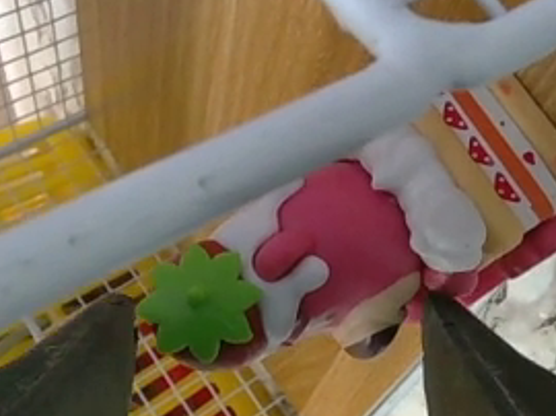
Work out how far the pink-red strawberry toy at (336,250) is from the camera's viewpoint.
~12.7 cm
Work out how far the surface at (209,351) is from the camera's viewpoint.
~12.3 cm
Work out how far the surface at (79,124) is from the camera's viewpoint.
~39.0 cm
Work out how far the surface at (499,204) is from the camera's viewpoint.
~12.9 cm
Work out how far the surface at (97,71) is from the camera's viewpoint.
~33.8 cm
